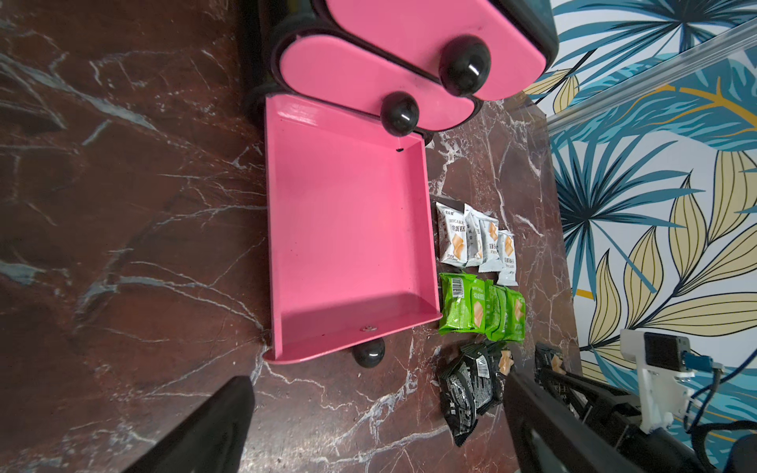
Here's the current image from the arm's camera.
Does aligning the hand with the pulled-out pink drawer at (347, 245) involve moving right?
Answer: no
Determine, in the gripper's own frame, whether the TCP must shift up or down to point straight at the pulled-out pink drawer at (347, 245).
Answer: down
